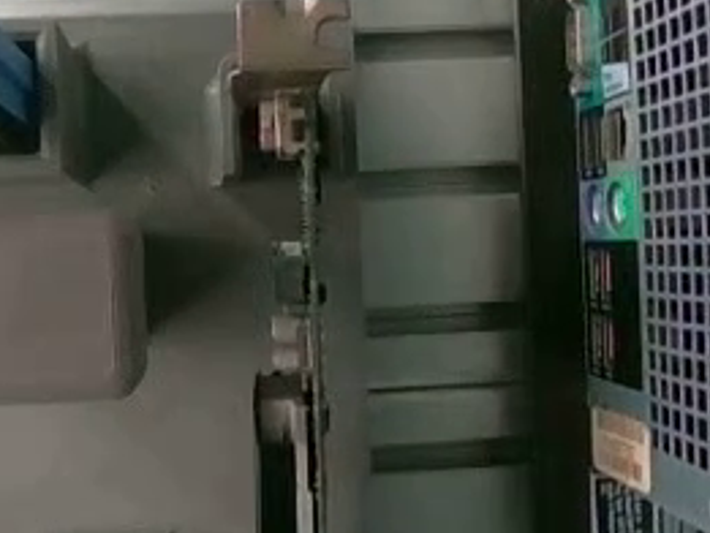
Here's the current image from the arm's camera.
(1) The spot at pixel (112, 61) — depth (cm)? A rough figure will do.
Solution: 30 centimeters.
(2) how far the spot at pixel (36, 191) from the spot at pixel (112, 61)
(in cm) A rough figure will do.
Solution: 4 centimeters.
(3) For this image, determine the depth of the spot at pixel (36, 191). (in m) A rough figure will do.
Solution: 0.29 meters.
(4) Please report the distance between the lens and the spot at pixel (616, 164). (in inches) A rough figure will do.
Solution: 11 inches.
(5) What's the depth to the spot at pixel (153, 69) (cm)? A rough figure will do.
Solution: 30 centimeters.
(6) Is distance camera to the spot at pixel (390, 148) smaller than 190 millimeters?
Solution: No.
